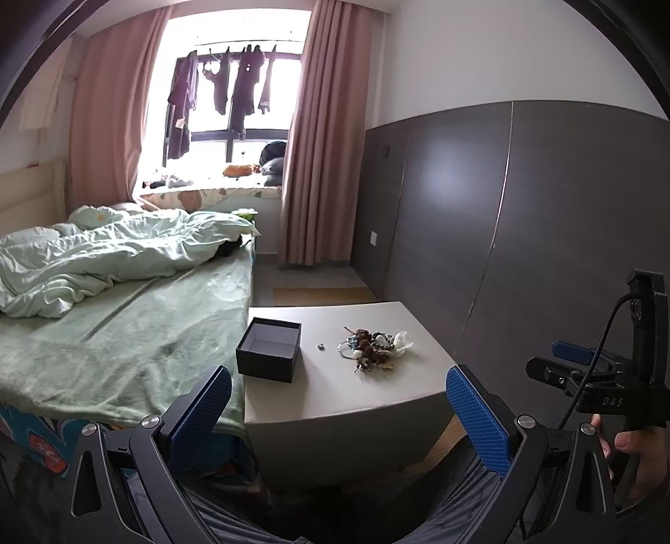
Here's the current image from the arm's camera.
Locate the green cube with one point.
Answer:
Green cube not found
From this vantage point, how far off is the spot at pixel (x=454, y=162)? Report lengths in centimeters. Round it.
Answer:
90
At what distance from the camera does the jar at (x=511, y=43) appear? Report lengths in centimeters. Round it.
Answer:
Can't see any jar
